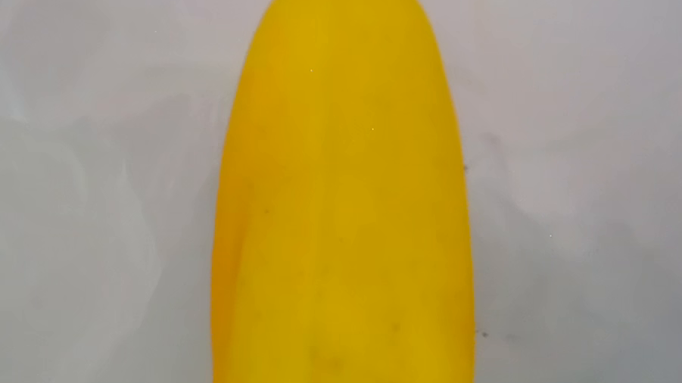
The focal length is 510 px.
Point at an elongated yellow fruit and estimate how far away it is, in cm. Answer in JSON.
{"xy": [342, 325], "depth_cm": 7.3}
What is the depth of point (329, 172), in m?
0.08
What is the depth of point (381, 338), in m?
0.07
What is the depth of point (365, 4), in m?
0.09
